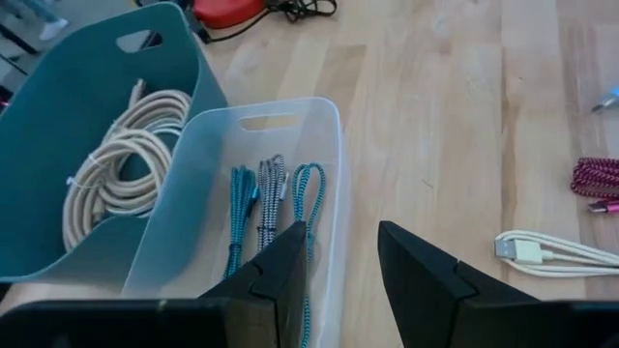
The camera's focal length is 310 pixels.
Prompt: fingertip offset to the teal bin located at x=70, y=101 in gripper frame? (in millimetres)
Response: 298 to the left, 15 up and 277 forward

